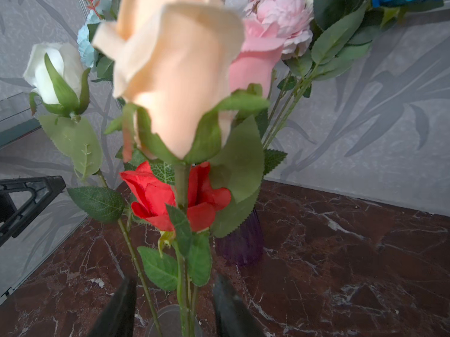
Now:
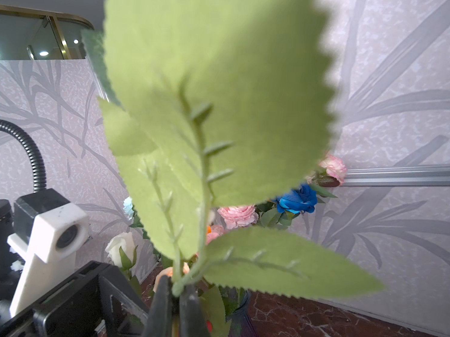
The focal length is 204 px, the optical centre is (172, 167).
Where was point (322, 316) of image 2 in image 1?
[327, 204]
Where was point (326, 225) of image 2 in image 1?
[368, 96]
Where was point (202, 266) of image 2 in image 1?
moved
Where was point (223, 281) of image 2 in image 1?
moved
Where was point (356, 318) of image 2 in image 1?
[367, 205]
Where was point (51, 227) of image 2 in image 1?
out of view
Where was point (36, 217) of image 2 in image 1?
out of view
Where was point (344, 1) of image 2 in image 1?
out of view
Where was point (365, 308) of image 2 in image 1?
[376, 196]
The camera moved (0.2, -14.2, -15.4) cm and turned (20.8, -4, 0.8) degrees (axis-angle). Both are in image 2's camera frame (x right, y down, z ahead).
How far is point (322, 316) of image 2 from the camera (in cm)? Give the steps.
Match in image 1: (327, 204)
Lens distortion: small, but non-square pixels can throw off triangulation
Depth by eye ≈ 58.0 cm
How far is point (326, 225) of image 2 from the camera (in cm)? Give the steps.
Match in image 1: (368, 96)
Lens distortion: small
With the camera's turn undone = (368, 96) rotated by (-20.8, 4, -0.8) degrees = (383, 168)
Shift in x = 383 - 326 = 57 px
Pixels from centre = 383 - 172 = 211 px
Depth = (focal length * move right - pixels from centre * move ahead) / shift = (204 * 0.2 - 211 * (-15.4)) / 57 = (40.8 - (-3249.4)) / 57 = 3290.2 / 57 = 57.7 cm
